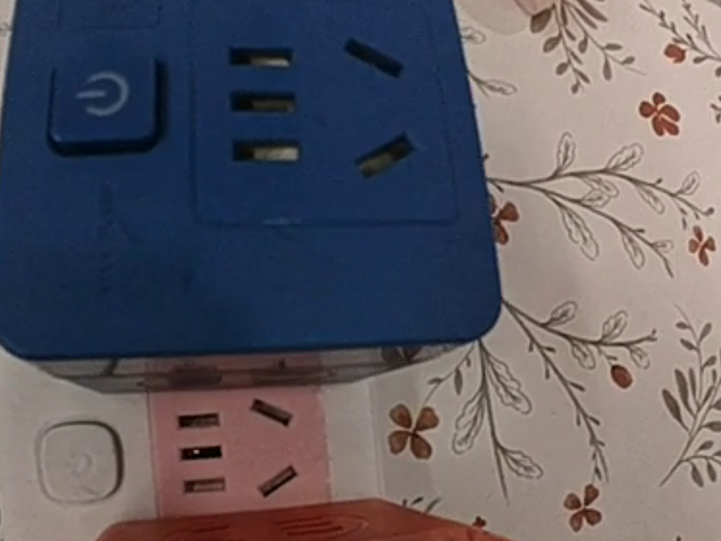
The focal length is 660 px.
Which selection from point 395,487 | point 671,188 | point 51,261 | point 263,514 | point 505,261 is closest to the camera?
point 51,261

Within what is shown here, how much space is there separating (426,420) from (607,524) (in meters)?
0.063

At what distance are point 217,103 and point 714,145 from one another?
0.197m

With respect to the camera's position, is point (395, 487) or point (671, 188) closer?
point (395, 487)

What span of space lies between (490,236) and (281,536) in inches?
2.05

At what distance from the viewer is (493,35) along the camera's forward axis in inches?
7.75

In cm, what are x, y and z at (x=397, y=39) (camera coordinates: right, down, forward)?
(0.5, -3.0, 8.2)

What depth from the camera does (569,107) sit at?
196 millimetres

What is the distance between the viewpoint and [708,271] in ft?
0.637

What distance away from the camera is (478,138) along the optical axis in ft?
0.267

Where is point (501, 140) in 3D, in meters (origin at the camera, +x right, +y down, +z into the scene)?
(0.041, -0.038, 0.187)

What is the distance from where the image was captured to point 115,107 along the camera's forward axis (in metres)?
0.069

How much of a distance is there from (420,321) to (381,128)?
0.93 inches

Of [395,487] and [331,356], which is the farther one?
[395,487]

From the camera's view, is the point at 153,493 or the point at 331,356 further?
the point at 153,493

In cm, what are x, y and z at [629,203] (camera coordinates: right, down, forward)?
(8.3, -2.1, 19.2)

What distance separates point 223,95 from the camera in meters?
0.074

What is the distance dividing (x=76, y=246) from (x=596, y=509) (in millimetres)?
155

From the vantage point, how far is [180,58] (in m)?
0.074

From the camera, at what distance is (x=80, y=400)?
0.116 m

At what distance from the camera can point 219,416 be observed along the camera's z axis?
0.402 feet

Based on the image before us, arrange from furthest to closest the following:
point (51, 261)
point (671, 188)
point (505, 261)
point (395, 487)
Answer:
point (671, 188), point (505, 261), point (395, 487), point (51, 261)

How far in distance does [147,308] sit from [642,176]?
175 millimetres
